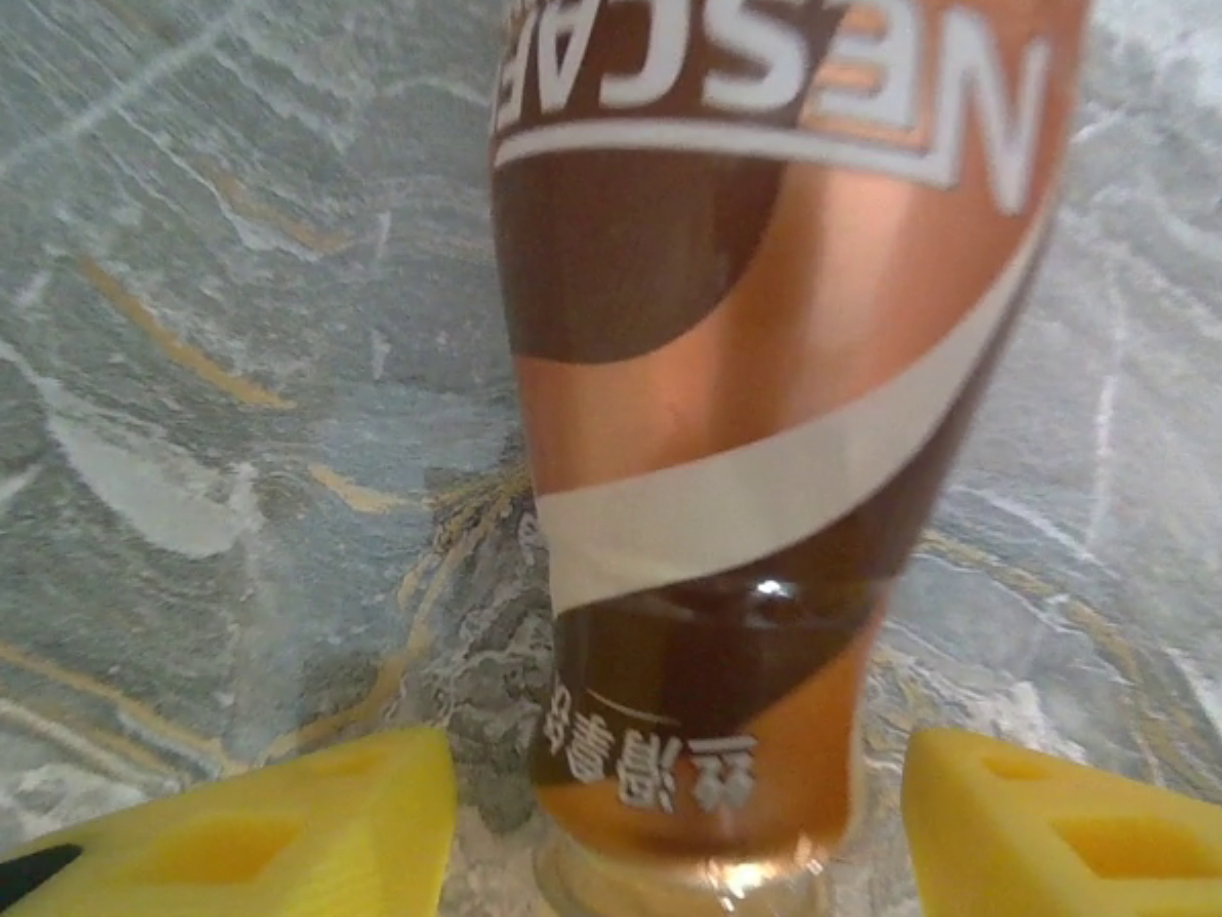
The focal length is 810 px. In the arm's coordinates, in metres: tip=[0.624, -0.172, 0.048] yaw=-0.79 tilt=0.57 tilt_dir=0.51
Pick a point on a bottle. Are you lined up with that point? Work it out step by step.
Bottle: pixel (776, 187)
Going straight down, the gripper lands at: (677, 773)
Error right in the picture ≈ 0.001 m
Error up in the picture ≈ 0.052 m
Picture right, in the arm's axes = (cos(yaw), sin(yaw)) = (cos(-0.79), sin(-0.79)) = (0.704, -0.710)
Picture up, in the arm's axes = (-sin(yaw), cos(yaw)) = (0.710, 0.704)
Move = error right * picture right + error up * picture up = 0.001 * (0.704, -0.710) + 0.052 * (0.710, 0.704) = (0.038, 0.036) m
Goal = tip + move = (0.624, -0.172) + (0.038, 0.036) = (0.662, -0.136) m
Distance to move = sqrt(0.038^2 + 0.036^2) = 0.052 m
Lined up (within 0.02 m)? 0.052 >= 0.02, so no
